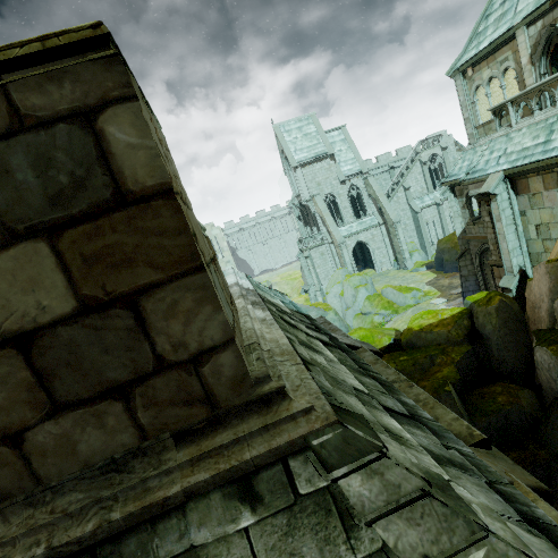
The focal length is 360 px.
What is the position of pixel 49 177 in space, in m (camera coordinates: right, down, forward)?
(-1.01, -0.44, 1.70)

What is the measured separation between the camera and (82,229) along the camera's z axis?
174 centimetres

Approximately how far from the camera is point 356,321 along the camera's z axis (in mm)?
34624

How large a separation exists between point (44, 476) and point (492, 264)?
769 inches

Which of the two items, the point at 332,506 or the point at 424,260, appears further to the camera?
the point at 424,260

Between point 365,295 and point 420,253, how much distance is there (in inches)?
475

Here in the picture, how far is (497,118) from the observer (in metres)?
15.6

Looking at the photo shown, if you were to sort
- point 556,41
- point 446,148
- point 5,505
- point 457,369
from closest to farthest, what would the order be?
1. point 5,505
2. point 457,369
3. point 556,41
4. point 446,148

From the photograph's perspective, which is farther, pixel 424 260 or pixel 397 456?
pixel 424 260

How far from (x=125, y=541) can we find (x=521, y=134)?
1769 cm

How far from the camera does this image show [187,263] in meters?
1.81

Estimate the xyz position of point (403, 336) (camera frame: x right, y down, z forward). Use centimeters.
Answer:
(500, 232, 1413)

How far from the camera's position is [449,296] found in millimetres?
27791

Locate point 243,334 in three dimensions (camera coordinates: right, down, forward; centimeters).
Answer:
(-27, 44, 288)

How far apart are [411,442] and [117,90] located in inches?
104

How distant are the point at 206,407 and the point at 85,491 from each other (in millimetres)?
700

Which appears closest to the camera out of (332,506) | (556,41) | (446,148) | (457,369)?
(332,506)

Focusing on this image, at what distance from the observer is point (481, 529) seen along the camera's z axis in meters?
1.51

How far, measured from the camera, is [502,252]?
50.8 ft

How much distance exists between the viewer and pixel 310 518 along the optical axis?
1623 mm

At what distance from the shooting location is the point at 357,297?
114ft

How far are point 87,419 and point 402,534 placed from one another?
62.2 inches

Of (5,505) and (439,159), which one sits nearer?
(5,505)
